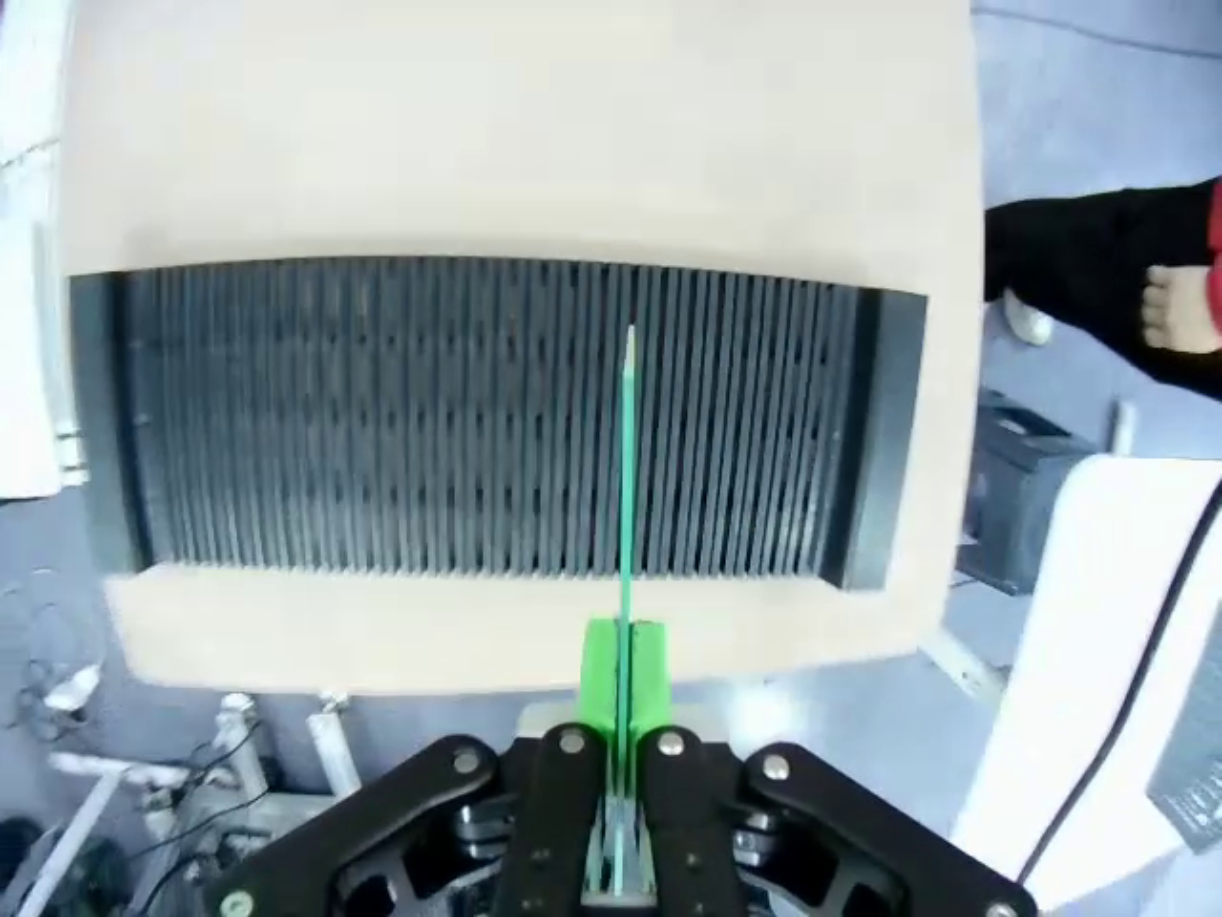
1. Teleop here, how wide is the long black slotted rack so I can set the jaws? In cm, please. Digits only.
17.6
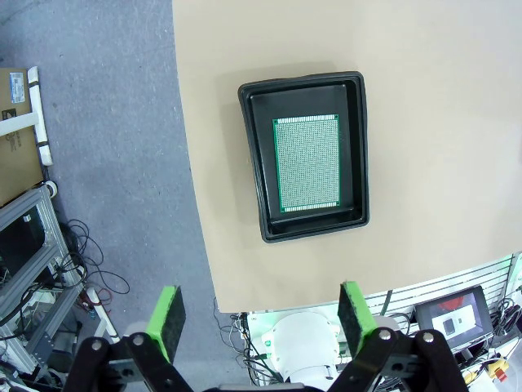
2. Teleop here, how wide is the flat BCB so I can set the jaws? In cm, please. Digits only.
7.8
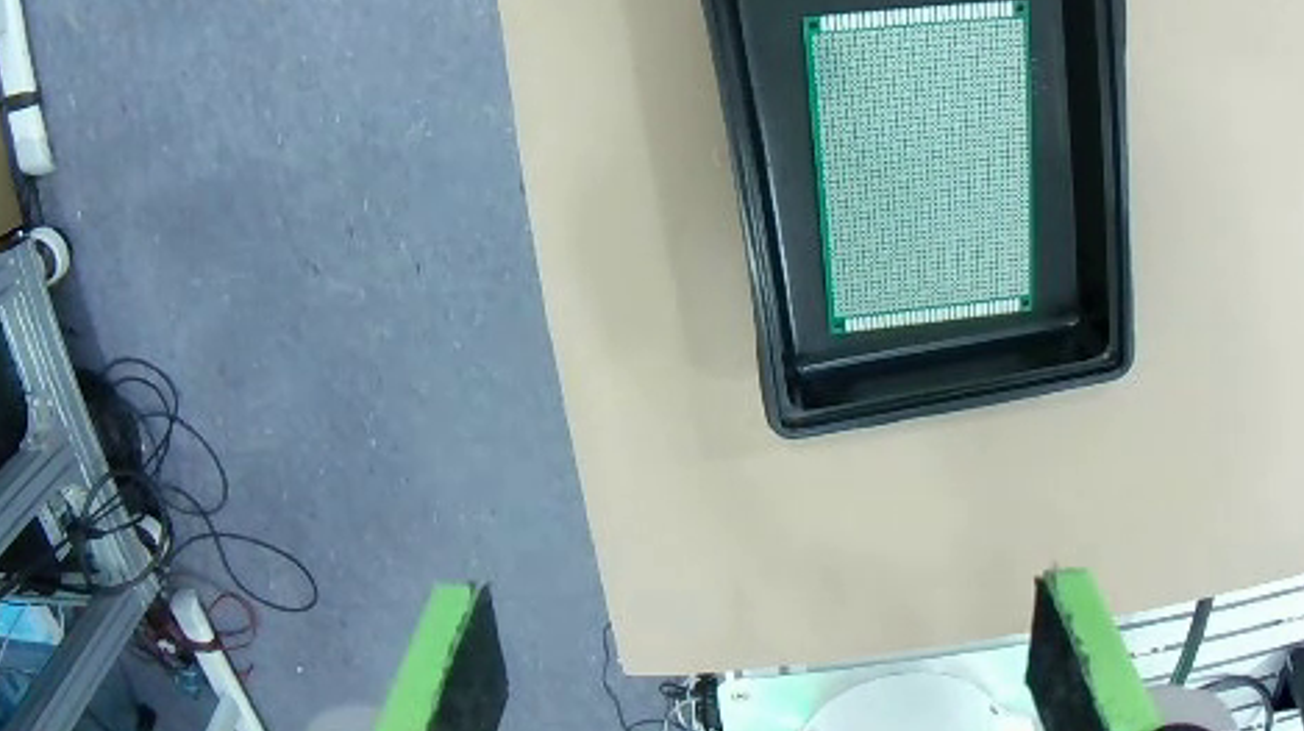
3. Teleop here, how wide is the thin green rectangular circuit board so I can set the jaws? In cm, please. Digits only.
7.8
